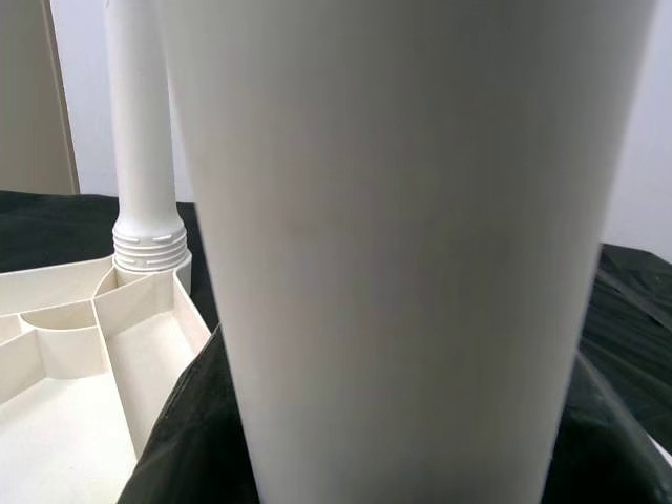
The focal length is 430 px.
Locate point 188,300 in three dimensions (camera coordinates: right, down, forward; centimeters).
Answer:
(-10.1, 3.8, 29.3)

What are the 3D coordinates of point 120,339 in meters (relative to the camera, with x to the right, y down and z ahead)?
(-0.143, 0.062, 0.282)

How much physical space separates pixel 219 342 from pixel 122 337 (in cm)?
25.4

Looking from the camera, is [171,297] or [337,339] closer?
[337,339]

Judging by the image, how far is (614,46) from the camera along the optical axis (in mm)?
44

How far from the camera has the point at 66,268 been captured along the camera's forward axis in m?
0.313

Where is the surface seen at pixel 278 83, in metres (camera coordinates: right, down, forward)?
(-0.006, -0.017, 0.044)

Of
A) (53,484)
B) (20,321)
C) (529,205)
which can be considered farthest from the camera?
(20,321)

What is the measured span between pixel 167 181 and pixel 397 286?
1.014 feet

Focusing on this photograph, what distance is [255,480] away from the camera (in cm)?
6.4

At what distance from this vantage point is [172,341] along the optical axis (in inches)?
11.25

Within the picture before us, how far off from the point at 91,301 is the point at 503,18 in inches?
11.87

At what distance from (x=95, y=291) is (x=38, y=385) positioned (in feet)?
0.284

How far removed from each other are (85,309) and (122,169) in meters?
0.099

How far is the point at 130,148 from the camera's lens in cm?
29.5

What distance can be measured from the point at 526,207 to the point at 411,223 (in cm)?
1.3

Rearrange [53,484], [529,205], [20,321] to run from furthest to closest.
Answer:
[20,321]
[53,484]
[529,205]

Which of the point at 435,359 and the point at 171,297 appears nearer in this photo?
the point at 435,359

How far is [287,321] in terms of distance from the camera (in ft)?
0.177

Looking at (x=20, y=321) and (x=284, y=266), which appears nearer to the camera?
(x=284, y=266)

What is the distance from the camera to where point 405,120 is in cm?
4.3

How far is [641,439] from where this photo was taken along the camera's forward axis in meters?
0.060

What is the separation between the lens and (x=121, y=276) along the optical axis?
0.320 metres
